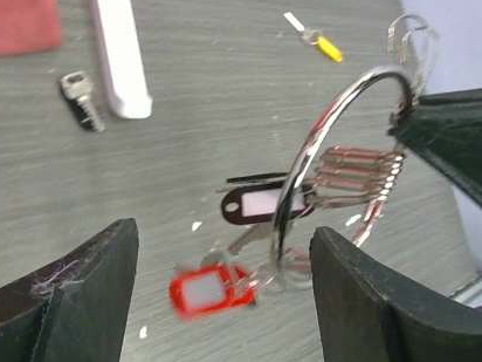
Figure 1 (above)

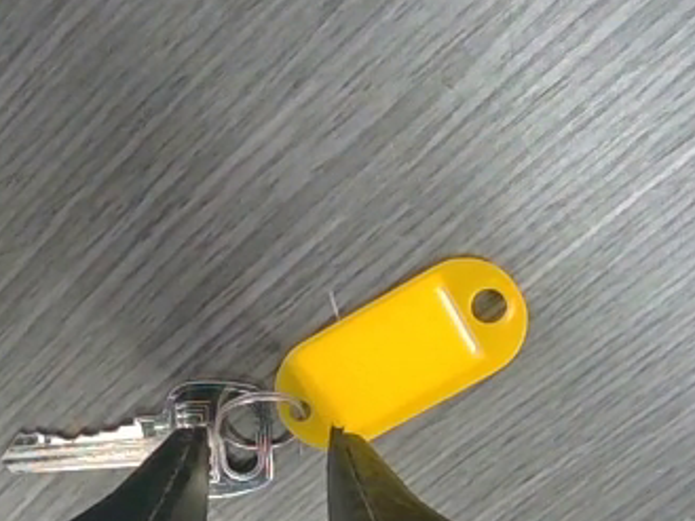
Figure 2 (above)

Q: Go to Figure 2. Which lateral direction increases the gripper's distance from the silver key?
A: right
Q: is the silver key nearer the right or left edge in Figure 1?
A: left
